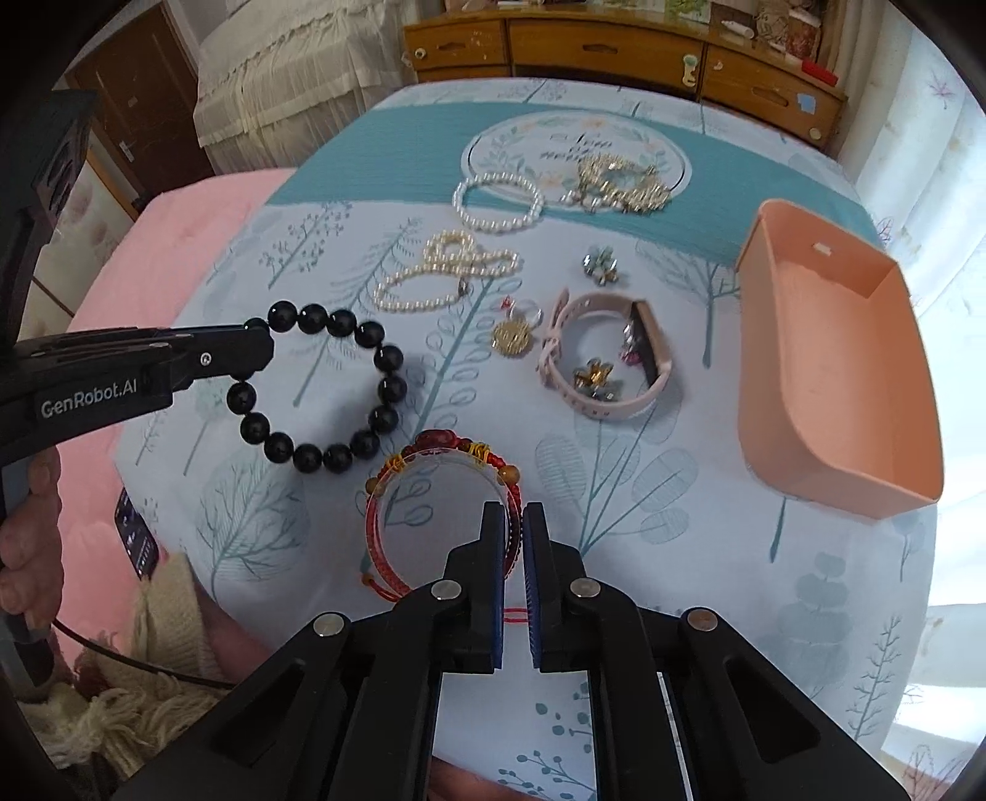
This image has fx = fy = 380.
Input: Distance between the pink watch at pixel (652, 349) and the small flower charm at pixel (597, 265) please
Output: The distance separating the pink watch at pixel (652, 349) and the small flower charm at pixel (597, 265) is roughly 69mm.
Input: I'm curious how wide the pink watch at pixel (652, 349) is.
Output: The true width of the pink watch at pixel (652, 349) is 61mm.
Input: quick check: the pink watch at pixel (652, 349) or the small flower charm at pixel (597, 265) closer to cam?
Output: Of the pink watch at pixel (652, 349) and the small flower charm at pixel (597, 265), the shallower in depth is the pink watch.
